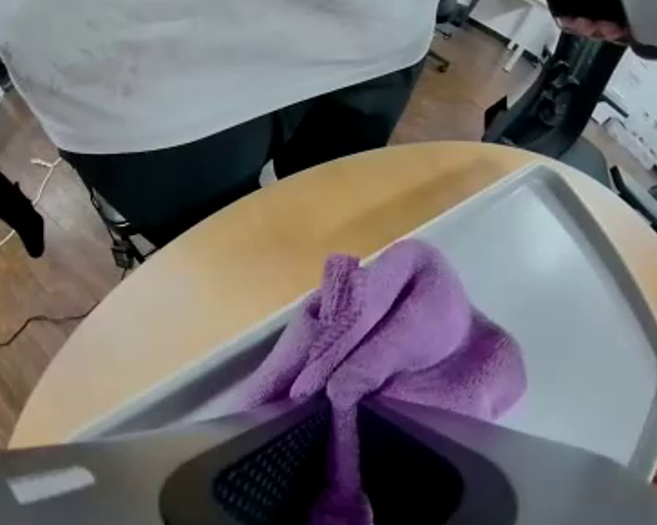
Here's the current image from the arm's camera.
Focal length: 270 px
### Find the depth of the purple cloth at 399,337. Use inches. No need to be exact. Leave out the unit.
4

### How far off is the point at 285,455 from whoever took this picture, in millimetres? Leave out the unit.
77

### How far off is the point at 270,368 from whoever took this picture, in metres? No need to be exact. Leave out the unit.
0.11

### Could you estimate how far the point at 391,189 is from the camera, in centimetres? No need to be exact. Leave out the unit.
18

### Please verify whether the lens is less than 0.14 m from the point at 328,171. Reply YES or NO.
NO

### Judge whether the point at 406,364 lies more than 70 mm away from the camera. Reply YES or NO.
YES

